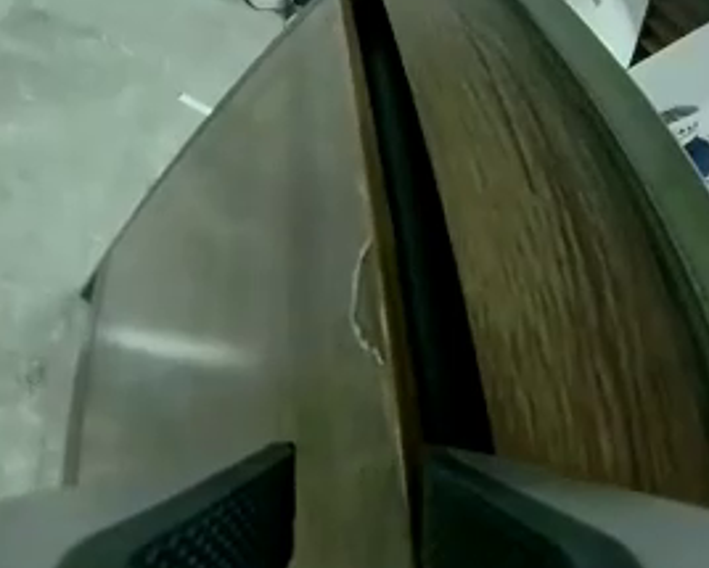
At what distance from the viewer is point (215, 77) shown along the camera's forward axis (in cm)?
112.0

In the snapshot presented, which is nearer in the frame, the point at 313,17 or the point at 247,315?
the point at 247,315

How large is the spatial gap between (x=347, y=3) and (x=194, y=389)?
0.847 ft

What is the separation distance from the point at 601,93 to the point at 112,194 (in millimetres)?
890

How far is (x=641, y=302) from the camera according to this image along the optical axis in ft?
0.26

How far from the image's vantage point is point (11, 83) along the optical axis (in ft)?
2.07

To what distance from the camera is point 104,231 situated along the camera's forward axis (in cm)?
71.8

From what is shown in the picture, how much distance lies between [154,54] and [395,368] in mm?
1226

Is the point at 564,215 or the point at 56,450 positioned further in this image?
the point at 56,450

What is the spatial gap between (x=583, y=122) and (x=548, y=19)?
0.05 m

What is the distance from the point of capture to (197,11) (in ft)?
3.84

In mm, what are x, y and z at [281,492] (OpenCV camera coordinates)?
(-19, 54, 96)

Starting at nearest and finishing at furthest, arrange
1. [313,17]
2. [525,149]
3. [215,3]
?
[525,149]
[313,17]
[215,3]

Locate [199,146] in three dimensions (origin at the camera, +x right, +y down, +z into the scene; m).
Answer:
(-0.134, -0.117, 0.319)

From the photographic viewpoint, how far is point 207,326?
7.69 inches

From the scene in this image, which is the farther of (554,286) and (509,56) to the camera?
(509,56)

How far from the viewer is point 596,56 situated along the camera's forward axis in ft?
0.32

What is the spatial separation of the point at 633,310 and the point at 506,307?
32 millimetres

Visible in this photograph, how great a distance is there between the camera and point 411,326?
13.4 cm

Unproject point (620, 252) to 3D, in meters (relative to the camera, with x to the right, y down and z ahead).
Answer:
(0.063, -0.007, 0.084)

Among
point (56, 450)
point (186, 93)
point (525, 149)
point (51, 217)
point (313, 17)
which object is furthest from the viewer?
point (186, 93)

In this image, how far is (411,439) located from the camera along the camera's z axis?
0.409 ft

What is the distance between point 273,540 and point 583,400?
0.270ft
